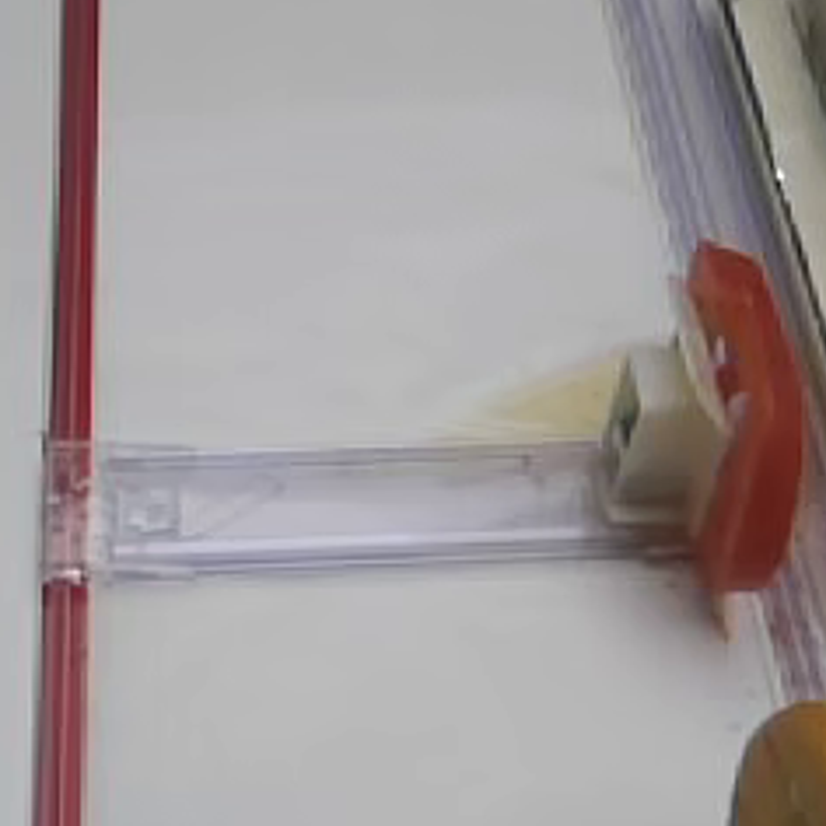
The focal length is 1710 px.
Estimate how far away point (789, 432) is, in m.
0.356
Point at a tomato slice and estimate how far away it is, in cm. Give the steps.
Position in the image: (747, 526)
Endpoints: (743, 256), (751, 585)
Size in the image = √((751 - 743)² + (585 - 256)²) = 329 px
Actual size ≈ 7.6 cm
Depth = focal length · actual size / size in the image = 1710 · 7.6 / 329 = 39.5 cm
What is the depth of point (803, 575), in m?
0.402
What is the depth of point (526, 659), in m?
0.390
